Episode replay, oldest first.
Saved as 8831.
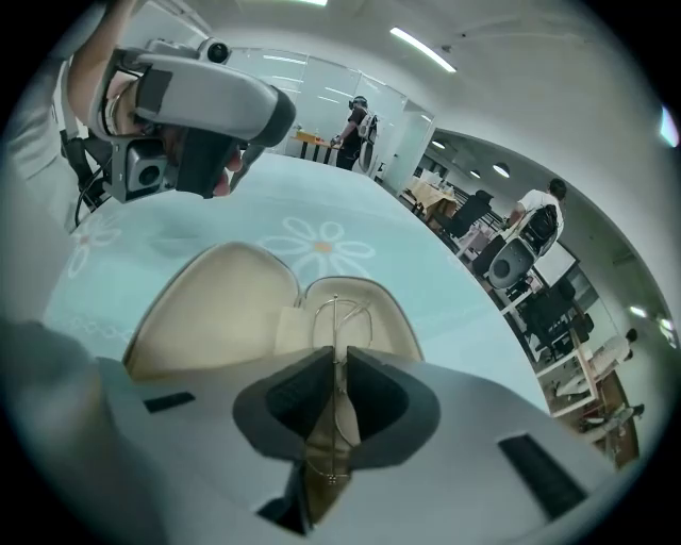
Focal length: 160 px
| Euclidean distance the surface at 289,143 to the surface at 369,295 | 3.739 meters |
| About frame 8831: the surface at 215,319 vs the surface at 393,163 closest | The surface at 215,319 |
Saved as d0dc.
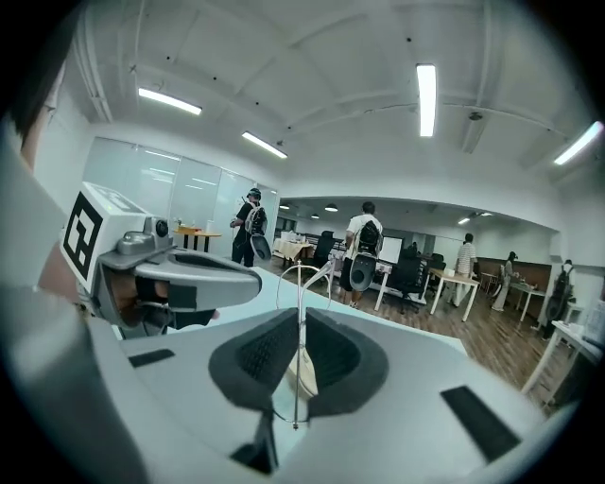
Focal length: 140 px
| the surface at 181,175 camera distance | 2.521 meters |
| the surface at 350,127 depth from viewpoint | 2.691 meters |
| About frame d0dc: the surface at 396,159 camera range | 2.655 meters |
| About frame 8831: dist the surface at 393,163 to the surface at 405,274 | 5.000 meters |
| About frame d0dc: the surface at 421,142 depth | 2.260 meters |
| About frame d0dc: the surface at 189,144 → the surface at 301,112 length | 2.685 meters |
